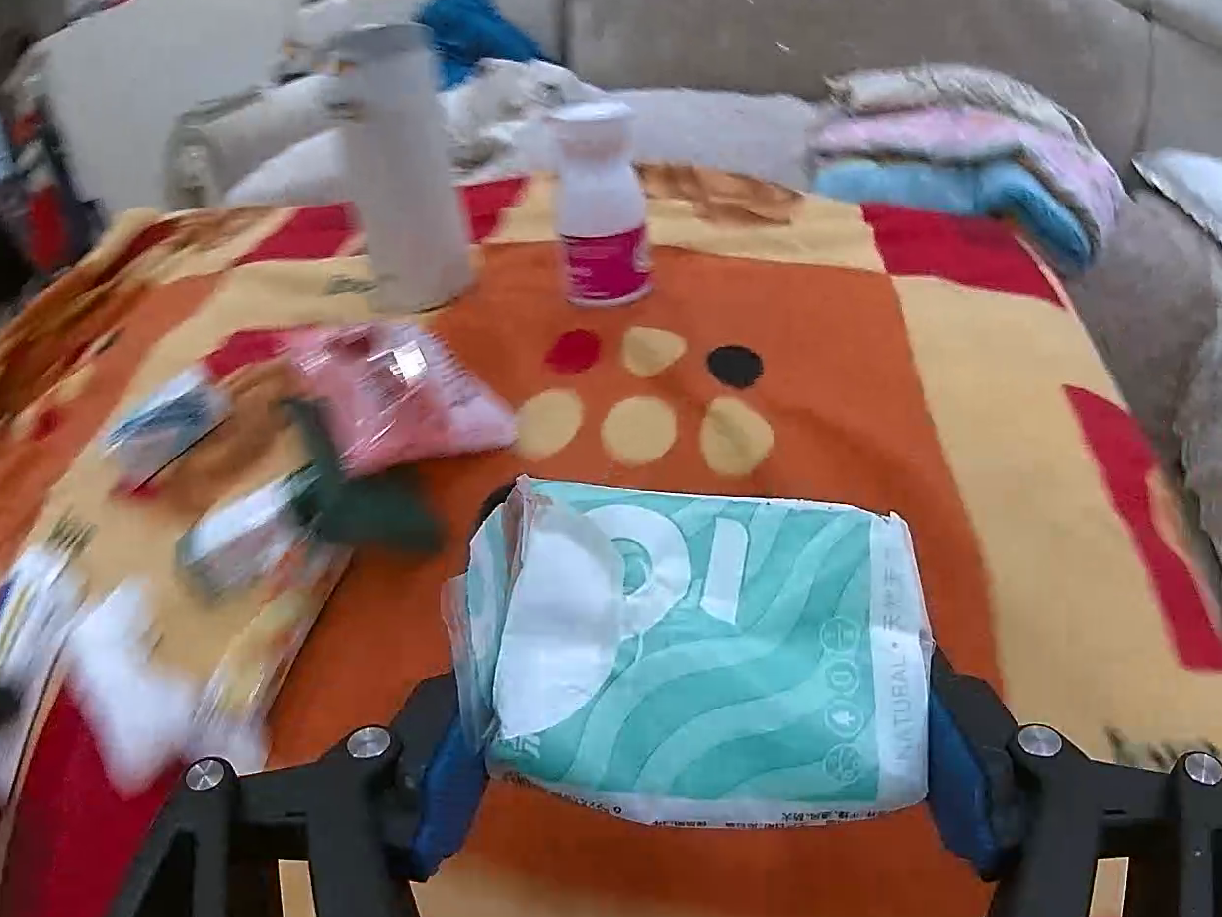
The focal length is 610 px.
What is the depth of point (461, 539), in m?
0.211
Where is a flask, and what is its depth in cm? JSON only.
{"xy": [406, 166], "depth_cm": 27.6}
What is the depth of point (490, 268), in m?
0.359
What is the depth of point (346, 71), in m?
0.225
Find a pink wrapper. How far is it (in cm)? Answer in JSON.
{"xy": [401, 393], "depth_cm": 21.1}
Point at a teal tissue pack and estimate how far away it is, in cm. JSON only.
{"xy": [697, 652], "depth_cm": 8.8}
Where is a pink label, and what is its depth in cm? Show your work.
Position in the image: (608, 268)
Edges: (566, 273), (650, 262)
Size in the image = √((650 - 566)² + (273 - 262)²) = 85 px
Physical size ≈ 4.6 cm
Distance from the camera = focal length · physical size / size in the image = 610 · 4.6 / 85 = 33.0 cm
